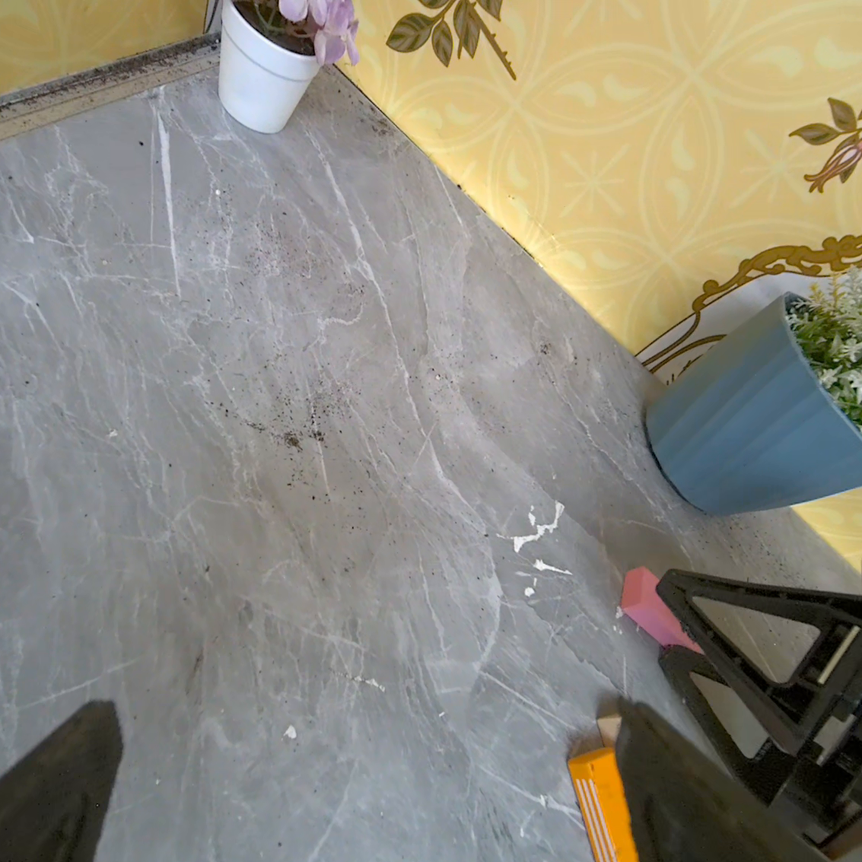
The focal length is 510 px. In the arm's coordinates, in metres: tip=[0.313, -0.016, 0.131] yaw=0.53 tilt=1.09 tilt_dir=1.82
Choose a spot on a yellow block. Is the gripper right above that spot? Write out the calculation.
Yellow block: at (594, 768)
Where the gripper would land: (200, 753)
Error right in the picture ~ 0.191 m
Error up in the picture ~ -0.004 m
Picture right, in the arm's axes = (cos(yaw), sin(yaw)) = (cos(0.53), sin(0.53)) = (0.863, 0.506)
Picture up, in the arm's axes = (-sin(yaw), cos(yaw)) = (-0.506, 0.863)
Move = error right * picture right + error up * picture up = 0.191 * (0.863, 0.506) + (-0.004) * (-0.506, 0.863) = (0.167, 0.093) m
Goal = tip + move = (0.313, -0.016) + (0.167, 0.093) = (0.480, 0.077) m
Distance to move = sqrt(0.167**2 + 0.093**2) = 0.191 m
Lined up (within 0.02 m)? 0.191 >= 0.02, so no
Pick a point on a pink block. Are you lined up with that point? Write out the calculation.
Pink block: at (640, 603)
Where the gripper would land: (200, 753)
Error right in the picture ~ 0.254 m
Error up in the picture ~ 0.078 m
Picture right, in the arm's axes = (cos(yaw), sin(yaw)) = (cos(0.53), sin(0.53)) = (0.863, 0.506)
Picture up, in the arm's axes = (-sin(yaw), cos(yaw)) = (-0.506, 0.863)
Move = error right * picture right + error up * picture up = 0.254 * (0.863, 0.506) + 0.078 * (-0.506, 0.863) = (0.180, 0.196) m
Goal = tip + move = (0.313, -0.016) + (0.180, 0.196) = (0.493, 0.180) m
Distance to move = sqrt(0.180**2 + 0.196**2) = 0.266 m
Lined up (within 0.02 m)? 0.266 >= 0.02, so no
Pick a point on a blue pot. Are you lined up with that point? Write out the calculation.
Blue pot: at (757, 442)
Where the gripper would land: (200, 753)
Error right in the picture ~ 0.329 m
Error up in the picture ~ 0.174 m
Picture right, in the arm's axes = (cos(yaw), sin(yaw)) = (cos(0.53), sin(0.53)) = (0.863, 0.506)
Picture up, in the arm's axes = (-sin(yaw), cos(yaw)) = (-0.506, 0.863)
Move = error right * picture right + error up * picture up = 0.329 * (0.863, 0.506) + 0.174 * (-0.506, 0.863) = (0.196, 0.317) m
Goal = tip + move = (0.313, -0.016) + (0.196, 0.317) = (0.509, 0.301) m
Distance to move = sqrt(0.196**2 + 0.317**2) = 0.373 m
Lined up (within 0.02 m)? 0.373 >= 0.02, so no
